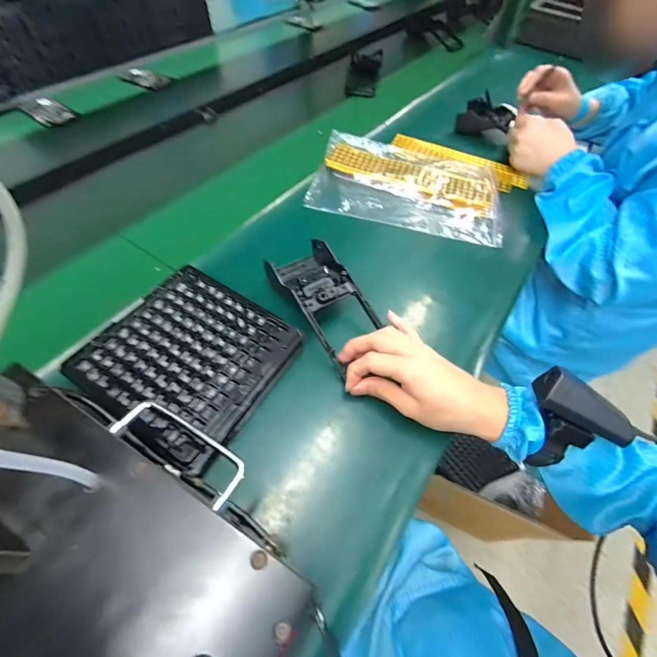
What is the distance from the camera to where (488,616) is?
366 mm

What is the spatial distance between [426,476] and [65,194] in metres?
0.660

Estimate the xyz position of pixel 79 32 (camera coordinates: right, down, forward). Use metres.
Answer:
(-0.557, -0.662, 0.751)

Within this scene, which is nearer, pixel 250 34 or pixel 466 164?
pixel 466 164

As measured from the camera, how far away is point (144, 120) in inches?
38.06

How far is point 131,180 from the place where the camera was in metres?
0.616

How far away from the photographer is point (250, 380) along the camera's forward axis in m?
0.311

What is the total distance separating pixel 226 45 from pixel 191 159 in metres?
0.604

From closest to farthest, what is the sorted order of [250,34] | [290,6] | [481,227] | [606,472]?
1. [606,472]
2. [481,227]
3. [250,34]
4. [290,6]

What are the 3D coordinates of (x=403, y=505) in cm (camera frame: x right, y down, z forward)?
(6.4, 15.1, 28.6)

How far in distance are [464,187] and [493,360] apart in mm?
452

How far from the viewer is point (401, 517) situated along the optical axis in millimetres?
282

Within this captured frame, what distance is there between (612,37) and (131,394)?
0.732 meters

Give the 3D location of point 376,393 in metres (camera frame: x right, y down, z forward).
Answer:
(0.046, 0.061, 0.319)

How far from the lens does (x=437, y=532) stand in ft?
1.547

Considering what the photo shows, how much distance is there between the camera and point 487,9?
1.388 m

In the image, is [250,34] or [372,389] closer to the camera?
[372,389]

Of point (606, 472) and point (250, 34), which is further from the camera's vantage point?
point (250, 34)

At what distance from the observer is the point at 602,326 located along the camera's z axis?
59.2 cm

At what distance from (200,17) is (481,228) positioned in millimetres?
1013

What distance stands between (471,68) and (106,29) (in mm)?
882

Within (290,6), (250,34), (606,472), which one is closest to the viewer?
(606,472)

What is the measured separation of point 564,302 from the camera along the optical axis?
600 millimetres
